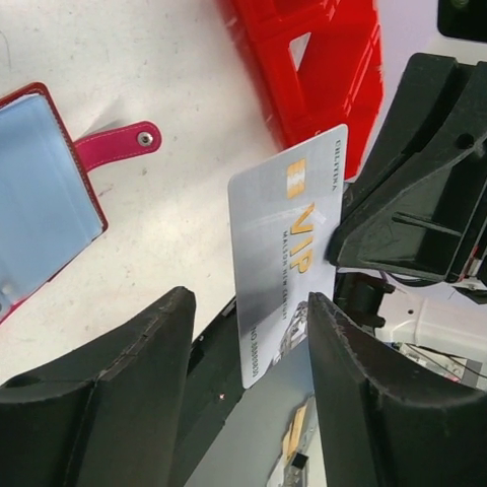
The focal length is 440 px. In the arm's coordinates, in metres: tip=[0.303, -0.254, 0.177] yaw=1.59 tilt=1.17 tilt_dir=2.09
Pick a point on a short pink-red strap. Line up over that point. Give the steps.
Short pink-red strap: at (120, 142)
Going straight down, the gripper lands at: (248, 298)
Gap right in the picture ≈ 0.100 m, after correcting for the viewing angle (in raw pixels, the point is left of the landing spot)
Gap up in the picture ≈ 0.022 m
Picture right, in the arm's axes = (cos(yaw), sin(yaw)) = (cos(1.59), sin(1.59)) = (-0.019, 1.000)
Picture up, in the arm's axes = (-sin(yaw), cos(yaw)) = (-1.000, -0.019)
Move = gap right × picture right + gap up × picture up = 0.100 × (-0.019, 1.000) + 0.022 × (-1.000, -0.019) = (-0.024, 0.100) m
New position = tip + move = (0.303, -0.254) + (-0.024, 0.100) = (0.279, -0.154) m
Length of the move = √((-0.024)² + 0.100²) = 0.103 m
Lined up to begin with (within 0.02 m)? 0.103 ≥ 0.02, so no
